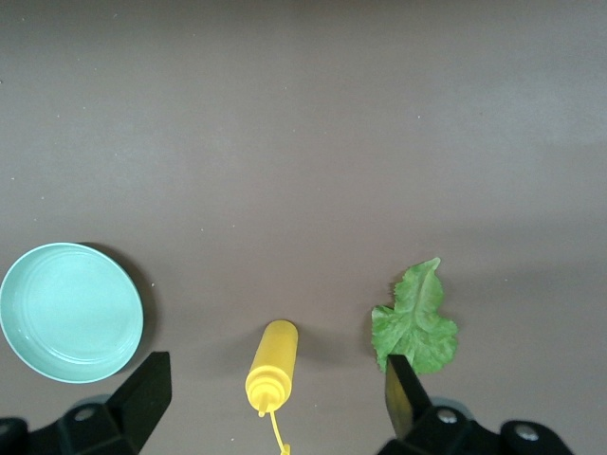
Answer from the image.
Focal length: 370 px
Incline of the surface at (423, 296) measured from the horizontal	21°
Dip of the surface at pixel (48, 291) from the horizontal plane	2°
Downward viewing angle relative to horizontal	82°
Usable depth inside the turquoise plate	1.9 cm
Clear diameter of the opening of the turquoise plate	18.9 cm
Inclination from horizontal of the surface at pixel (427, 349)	5°
